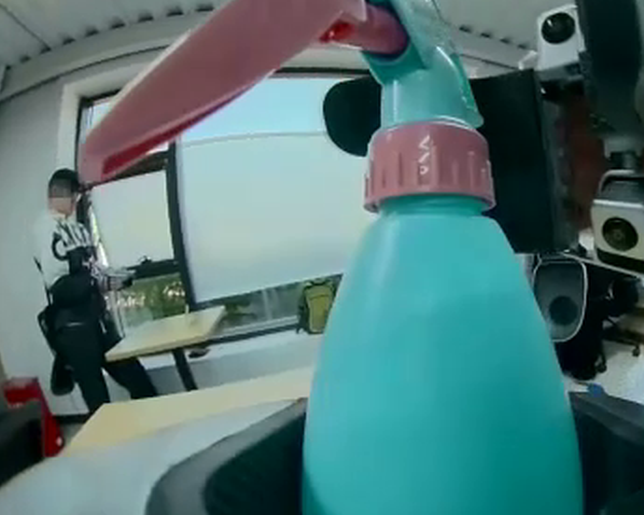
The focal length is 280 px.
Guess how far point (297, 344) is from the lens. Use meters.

2.19

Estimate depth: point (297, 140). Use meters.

2.42

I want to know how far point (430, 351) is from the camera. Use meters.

0.07

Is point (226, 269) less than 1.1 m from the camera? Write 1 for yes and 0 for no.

0

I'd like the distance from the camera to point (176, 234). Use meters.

2.37

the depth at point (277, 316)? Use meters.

2.55

